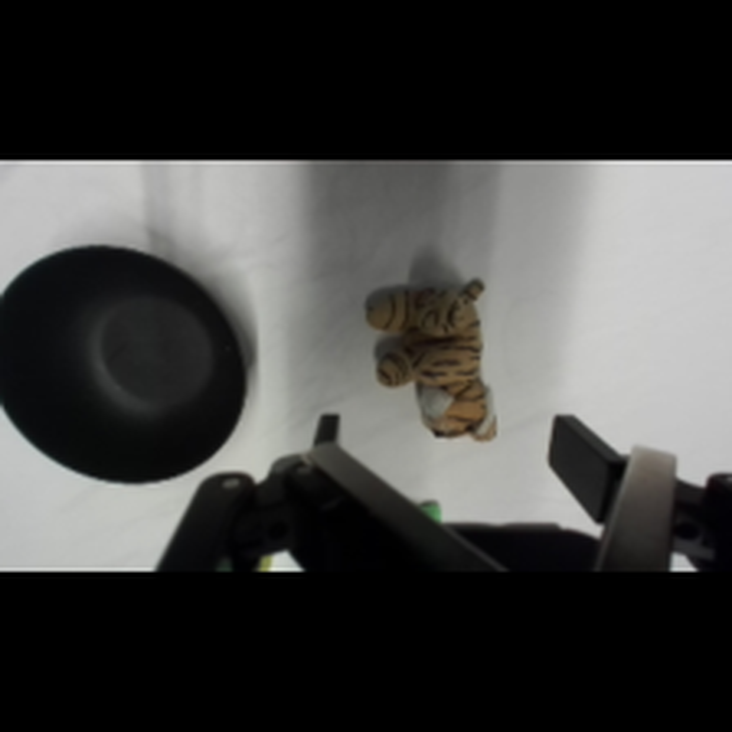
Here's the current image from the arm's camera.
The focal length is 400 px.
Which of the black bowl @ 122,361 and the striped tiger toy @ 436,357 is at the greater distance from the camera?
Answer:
The black bowl.
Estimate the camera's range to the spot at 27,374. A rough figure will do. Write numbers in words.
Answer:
Thirty centimetres.
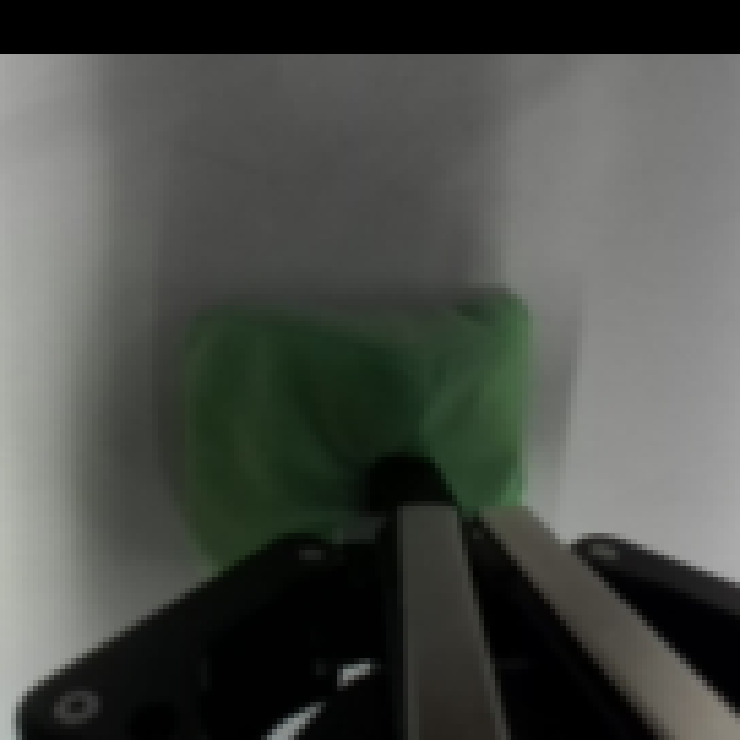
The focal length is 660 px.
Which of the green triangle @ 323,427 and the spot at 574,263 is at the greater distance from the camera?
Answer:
The spot at 574,263.
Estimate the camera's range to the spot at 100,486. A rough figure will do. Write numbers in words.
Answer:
Eighteen centimetres.
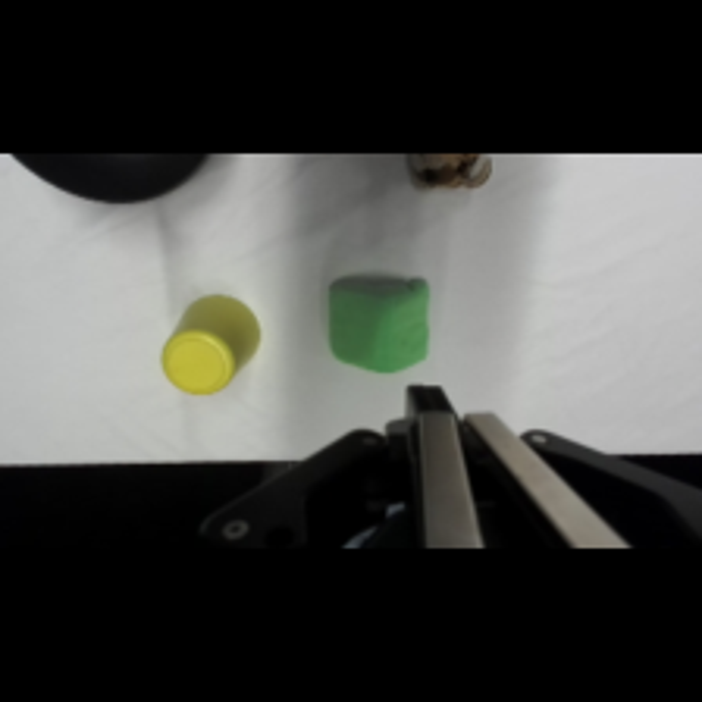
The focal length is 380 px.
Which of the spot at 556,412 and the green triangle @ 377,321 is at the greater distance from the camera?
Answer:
The spot at 556,412.
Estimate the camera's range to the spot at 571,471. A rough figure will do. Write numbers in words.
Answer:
Ten centimetres.
